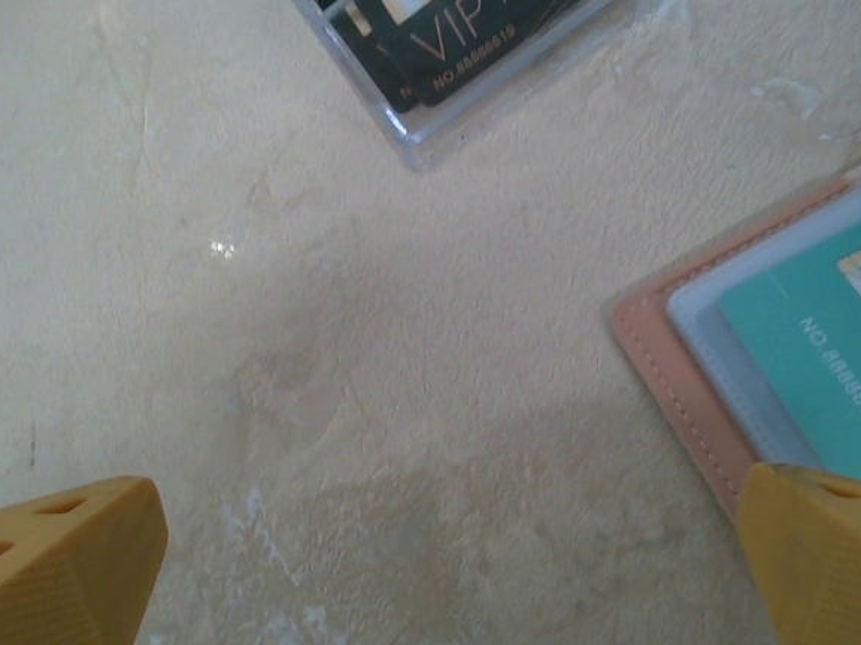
Q1. Scanning this image right to left, as in Arabic, would you reach the teal credit card at (834, 333) before or after the centre?
A1. before

Q2. Which way should the camera pan to push the teal credit card at (834, 333) further from the centre of the view, right or left?
A2. left

Q3. To centre the card holder at (685, 378) in the photo, should the card holder at (685, 378) be slid left or right, as seen from the camera?
A3. left

